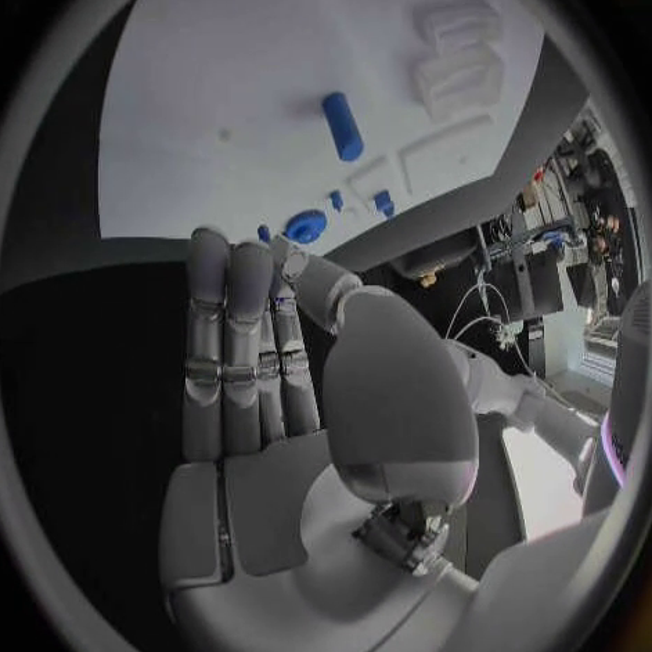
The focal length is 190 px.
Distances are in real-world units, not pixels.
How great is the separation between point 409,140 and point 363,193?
0.085m

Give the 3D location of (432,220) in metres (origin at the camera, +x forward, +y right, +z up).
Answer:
(0.395, 0.267, 0.209)

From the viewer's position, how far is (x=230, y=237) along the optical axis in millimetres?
213

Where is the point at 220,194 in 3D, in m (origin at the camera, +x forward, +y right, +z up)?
(0.140, -0.097, 0.099)

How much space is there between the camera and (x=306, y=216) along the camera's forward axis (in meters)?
0.227

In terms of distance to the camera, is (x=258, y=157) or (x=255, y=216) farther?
(x=255, y=216)

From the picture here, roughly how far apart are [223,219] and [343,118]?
0.507 feet

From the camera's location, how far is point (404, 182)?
0.209 m

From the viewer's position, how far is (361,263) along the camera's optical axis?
64.2 centimetres

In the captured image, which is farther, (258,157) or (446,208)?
(446,208)

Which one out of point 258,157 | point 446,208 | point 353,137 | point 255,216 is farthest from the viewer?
point 446,208

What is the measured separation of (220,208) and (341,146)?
137mm

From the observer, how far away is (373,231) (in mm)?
386

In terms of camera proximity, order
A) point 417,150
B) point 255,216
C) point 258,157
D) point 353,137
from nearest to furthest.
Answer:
point 353,137, point 258,157, point 417,150, point 255,216

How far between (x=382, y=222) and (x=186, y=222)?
33.7 centimetres

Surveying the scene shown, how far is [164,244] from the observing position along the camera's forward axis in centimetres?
16.0

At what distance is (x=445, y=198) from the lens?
0.288 metres

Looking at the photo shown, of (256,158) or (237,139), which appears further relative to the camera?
(256,158)

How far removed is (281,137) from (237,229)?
4.81 inches

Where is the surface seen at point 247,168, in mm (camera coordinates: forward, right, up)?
(126, -65, 106)

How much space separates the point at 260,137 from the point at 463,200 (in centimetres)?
40.8

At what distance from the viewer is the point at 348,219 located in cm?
28.2

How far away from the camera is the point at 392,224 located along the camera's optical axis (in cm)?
37.1
